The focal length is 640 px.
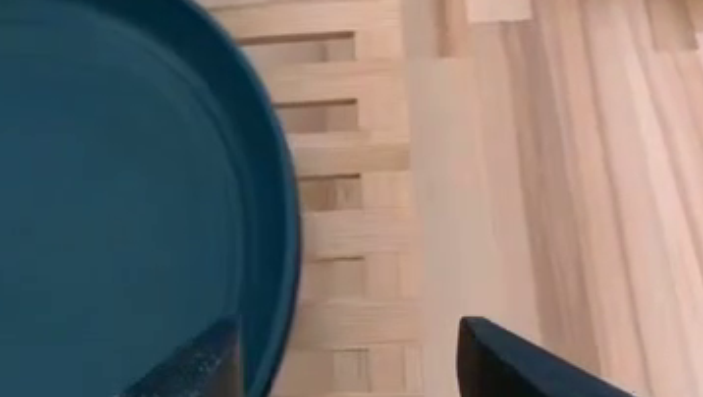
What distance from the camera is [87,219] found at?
0.177 meters

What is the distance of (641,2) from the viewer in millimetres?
433

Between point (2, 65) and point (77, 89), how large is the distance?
0.085 ft

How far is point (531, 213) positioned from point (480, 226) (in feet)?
0.100

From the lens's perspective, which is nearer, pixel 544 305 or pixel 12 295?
pixel 12 295

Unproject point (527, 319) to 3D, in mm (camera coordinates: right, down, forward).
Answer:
(94, 65, 348)

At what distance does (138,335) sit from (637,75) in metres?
0.356

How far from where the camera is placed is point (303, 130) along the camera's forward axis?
0.678 ft

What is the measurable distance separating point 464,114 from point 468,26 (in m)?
0.067

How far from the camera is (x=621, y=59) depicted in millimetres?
415

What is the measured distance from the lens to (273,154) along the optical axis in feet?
0.546

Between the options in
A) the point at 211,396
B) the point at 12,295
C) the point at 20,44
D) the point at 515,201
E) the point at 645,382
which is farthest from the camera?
the point at 515,201

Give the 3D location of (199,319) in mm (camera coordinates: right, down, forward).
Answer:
(-40, 32, 164)

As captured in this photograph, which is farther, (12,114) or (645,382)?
(645,382)

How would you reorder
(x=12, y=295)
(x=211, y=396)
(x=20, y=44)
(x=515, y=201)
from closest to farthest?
(x=211, y=396)
(x=12, y=295)
(x=20, y=44)
(x=515, y=201)

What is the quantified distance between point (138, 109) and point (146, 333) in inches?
2.61

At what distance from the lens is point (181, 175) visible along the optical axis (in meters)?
0.178

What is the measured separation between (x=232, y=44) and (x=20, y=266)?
86 mm

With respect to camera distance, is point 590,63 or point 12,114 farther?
point 590,63

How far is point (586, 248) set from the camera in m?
0.364

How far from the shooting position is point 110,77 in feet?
0.619

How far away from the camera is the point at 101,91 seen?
0.188 metres

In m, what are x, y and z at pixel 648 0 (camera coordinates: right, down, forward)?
(0.191, -0.127, 0.434)
